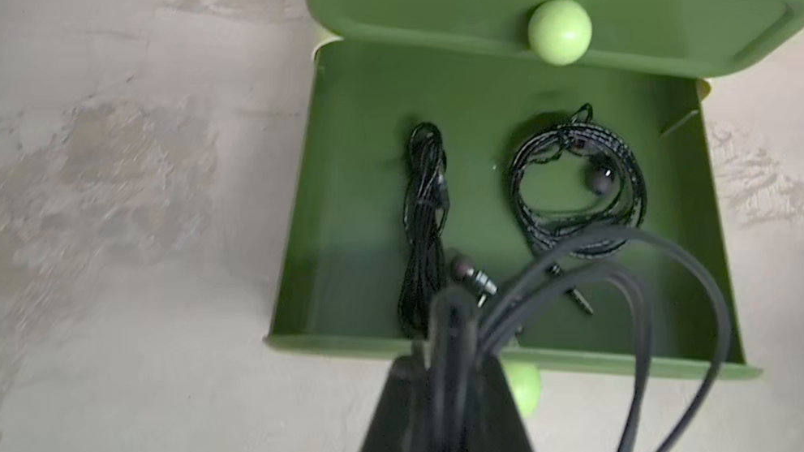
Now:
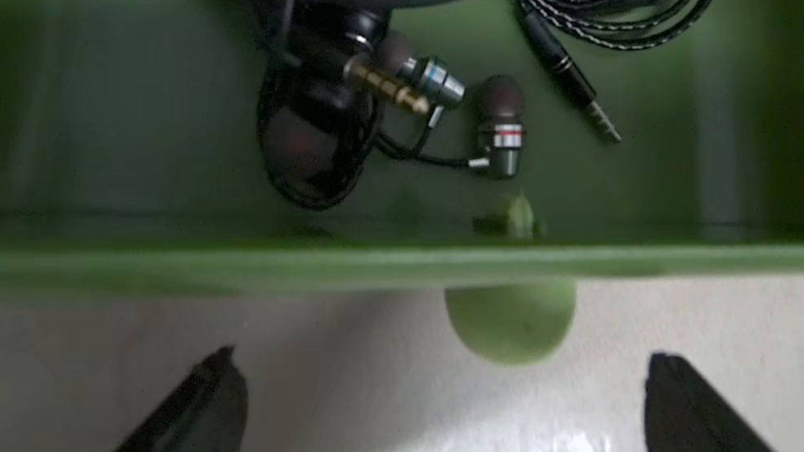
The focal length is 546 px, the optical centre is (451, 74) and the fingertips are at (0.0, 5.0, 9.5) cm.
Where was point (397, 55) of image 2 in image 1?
[464, 267]
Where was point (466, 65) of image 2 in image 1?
[498, 272]
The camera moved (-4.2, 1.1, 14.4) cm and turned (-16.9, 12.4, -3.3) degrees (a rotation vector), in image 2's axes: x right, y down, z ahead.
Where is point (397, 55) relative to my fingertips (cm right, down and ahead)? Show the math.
Same point in image 1: (464, 267)
Lens distortion: small
Corrected for the turn = (464, 267) rotated by (16.9, -12.4, 3.3) degrees = (340, 97)
Parallax in x = 340 - 397 = -57 px
Pixels from centre = 340 - 451 = -111 px
Depth = (focal length * move right - pixels from centre * move ahead) / parallax = (546 * (-4.2) - (-111) * 14.4) / (-57) = (-2293.2 - (-1598.4)) / (-57) = -694.8 / (-57) = 12.2 cm
Right of the camera = (x - centre x) * depth / focal length = (397 - 451) * 12.2 / 546 = -1.2 cm
Down from the camera = (y - centre y) * depth / focal length = (55 - 74) * 12.2 / 546 = -0.4 cm
From the fingertips = (right, down, depth) - fingertips = (-1.2, -0.4, 12.2) - (0.0, 5.0, 9.5) = (-1.2, -5.4, 2.7) cm
Between the fingers? no
